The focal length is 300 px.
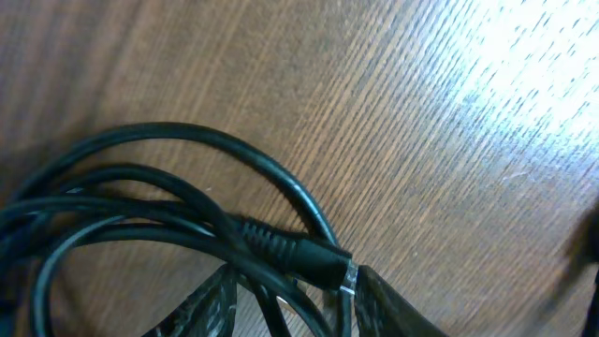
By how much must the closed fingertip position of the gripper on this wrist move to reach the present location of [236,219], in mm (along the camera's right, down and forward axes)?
(-22, -15, 19)

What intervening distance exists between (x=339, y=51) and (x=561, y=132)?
0.084 metres

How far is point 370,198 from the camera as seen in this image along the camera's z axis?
0.370ft

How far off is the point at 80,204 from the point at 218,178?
46 mm

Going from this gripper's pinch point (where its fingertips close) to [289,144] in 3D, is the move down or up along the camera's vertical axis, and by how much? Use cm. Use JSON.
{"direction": "up", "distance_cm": 4.3}

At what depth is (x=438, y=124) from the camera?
0.106 metres

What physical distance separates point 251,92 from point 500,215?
103mm

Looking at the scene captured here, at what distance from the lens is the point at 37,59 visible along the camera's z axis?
10.2 centimetres

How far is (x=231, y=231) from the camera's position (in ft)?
0.353

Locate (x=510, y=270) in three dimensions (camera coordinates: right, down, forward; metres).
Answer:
(0.085, 0.041, 0.120)

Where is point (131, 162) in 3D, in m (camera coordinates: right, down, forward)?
(-0.060, -0.002, 0.110)

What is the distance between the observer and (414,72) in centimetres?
10.2

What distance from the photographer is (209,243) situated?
10.8 centimetres

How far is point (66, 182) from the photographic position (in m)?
0.107

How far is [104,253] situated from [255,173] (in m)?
0.068

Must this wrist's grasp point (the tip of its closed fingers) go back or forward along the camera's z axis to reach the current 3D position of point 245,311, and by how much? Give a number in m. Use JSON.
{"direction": "forward", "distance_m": 0.028}

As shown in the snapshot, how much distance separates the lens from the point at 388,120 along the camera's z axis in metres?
0.106

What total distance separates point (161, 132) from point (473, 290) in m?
0.134

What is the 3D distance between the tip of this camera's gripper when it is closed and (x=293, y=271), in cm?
1.7

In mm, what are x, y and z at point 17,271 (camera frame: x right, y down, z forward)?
(-108, 40, 116)

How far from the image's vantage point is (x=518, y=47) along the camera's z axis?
3.93 inches

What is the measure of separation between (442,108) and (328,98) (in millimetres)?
39
